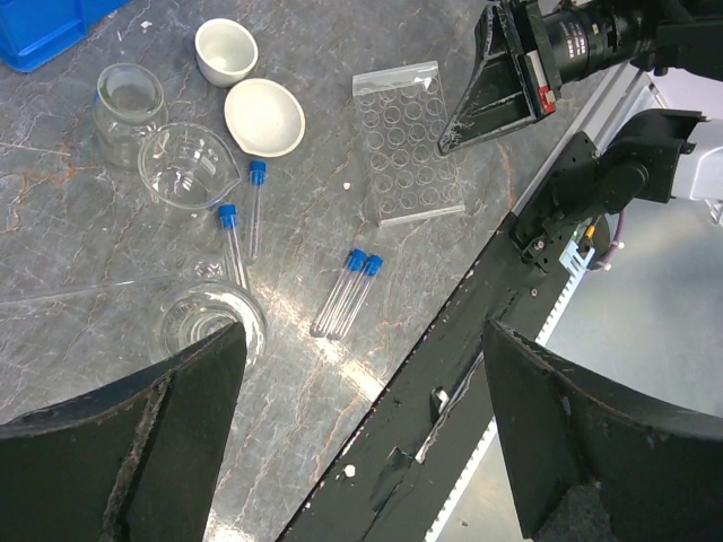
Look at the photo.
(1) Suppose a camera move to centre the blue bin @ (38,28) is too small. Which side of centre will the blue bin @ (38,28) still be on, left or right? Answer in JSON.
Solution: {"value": "left"}
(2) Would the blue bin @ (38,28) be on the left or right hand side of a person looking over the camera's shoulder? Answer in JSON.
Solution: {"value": "left"}
